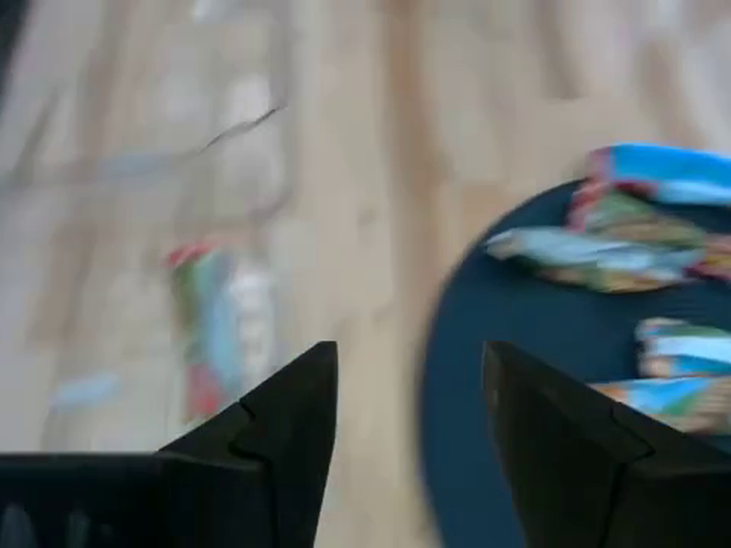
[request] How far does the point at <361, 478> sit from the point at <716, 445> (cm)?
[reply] approximately 22.6 cm
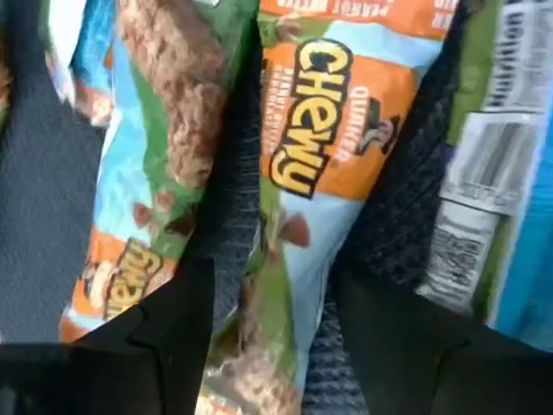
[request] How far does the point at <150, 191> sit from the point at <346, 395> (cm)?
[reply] approximately 8.9 cm
